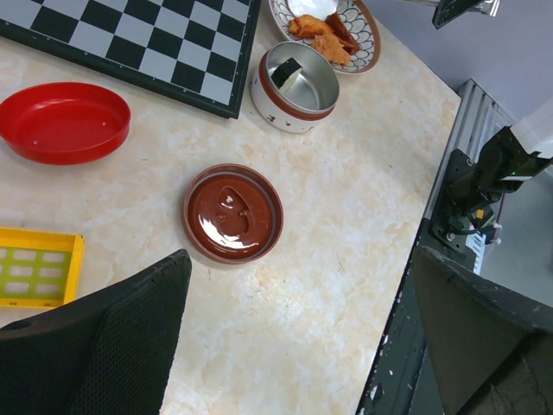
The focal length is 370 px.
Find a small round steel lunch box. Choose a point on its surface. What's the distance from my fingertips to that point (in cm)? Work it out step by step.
Where the fingertips would meet: at (303, 256), depth ~ 14.9 cm
Small round steel lunch box: at (281, 111), depth ~ 47.6 cm
Ahead = object depth - fingertip depth = 47.6 - 14.9 = 32.7 cm
Right of the fingertips ~ -2.8 cm
Down from the fingertips ~ -14.1 cm
Straight-line distance = sqrt(ahead**2 + right**2 + down**2) = sqrt(32.7**2 + (-2.8)**2 + (-14.1)**2) = 35.7 cm
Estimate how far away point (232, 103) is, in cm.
46.5
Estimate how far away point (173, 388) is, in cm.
35.1
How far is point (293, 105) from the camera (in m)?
0.467
